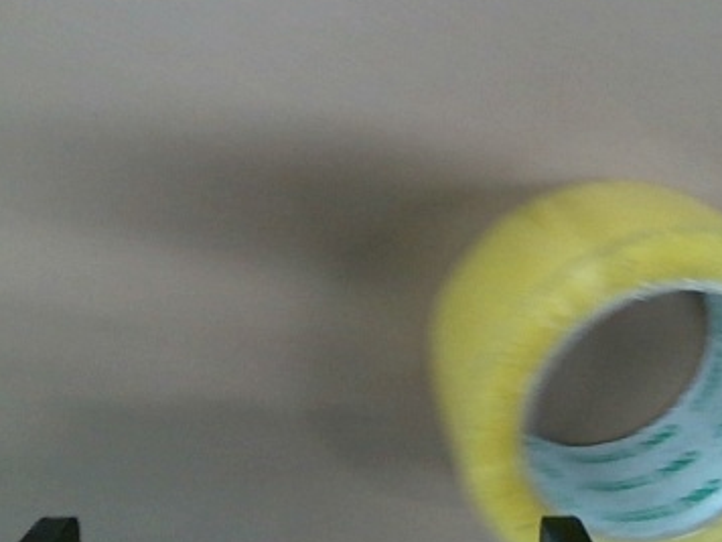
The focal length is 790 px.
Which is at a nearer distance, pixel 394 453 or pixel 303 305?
pixel 303 305

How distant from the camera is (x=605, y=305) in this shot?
19.3 cm

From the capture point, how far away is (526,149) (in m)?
0.228

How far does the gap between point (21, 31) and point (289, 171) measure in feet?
0.261

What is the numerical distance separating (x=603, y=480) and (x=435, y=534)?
60mm

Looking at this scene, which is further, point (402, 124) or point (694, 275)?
point (402, 124)

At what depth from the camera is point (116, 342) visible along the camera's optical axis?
236 mm

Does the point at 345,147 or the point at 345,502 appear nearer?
the point at 345,147

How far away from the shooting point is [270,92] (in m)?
0.215

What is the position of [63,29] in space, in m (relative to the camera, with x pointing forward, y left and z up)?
(0.204, 0.078, 0.064)

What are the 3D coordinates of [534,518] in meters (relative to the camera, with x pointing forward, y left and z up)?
(0.217, -0.047, -0.067)

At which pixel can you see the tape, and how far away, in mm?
(650,378), 259 mm

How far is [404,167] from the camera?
0.226 m

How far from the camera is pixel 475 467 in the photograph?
21.0 centimetres

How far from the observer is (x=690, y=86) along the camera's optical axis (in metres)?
0.226

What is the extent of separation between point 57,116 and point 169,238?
0.147 feet

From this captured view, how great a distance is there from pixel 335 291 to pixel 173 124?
0.222ft

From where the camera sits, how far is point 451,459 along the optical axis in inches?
10.32
